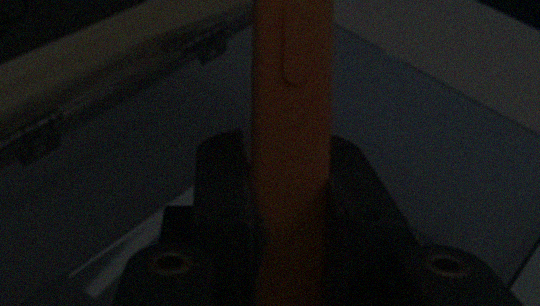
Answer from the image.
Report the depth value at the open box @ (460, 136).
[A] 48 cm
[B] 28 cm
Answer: B
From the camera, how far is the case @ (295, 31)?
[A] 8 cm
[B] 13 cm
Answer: A
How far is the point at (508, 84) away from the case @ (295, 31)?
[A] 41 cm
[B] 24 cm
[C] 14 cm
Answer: A
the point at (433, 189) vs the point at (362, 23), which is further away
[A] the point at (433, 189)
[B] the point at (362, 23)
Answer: B
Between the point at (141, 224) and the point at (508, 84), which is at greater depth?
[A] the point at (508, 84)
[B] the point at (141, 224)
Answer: A
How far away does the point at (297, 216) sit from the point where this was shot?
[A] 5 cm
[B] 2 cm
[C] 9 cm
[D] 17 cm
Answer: C
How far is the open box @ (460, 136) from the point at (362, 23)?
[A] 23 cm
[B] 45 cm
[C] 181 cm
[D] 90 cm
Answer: A
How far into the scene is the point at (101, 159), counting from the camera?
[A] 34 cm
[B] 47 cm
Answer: A
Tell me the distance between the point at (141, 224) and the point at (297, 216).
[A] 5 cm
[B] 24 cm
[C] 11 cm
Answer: B
